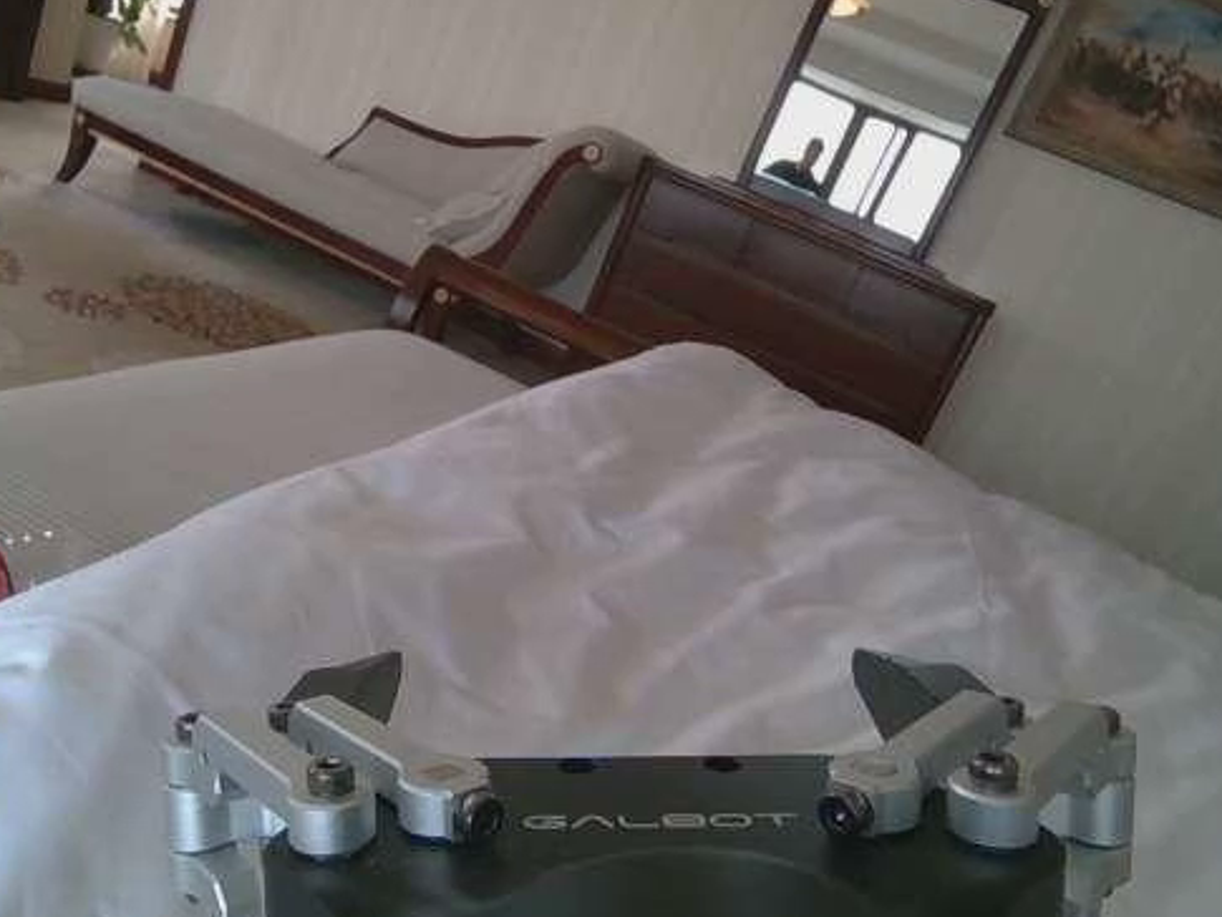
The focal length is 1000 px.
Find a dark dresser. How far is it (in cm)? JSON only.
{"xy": [855, 323], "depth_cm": 295.9}
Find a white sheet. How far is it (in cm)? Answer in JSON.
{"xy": [636, 558], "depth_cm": 69.5}
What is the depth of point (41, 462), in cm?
86.4
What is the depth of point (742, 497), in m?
0.935
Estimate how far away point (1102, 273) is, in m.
3.156
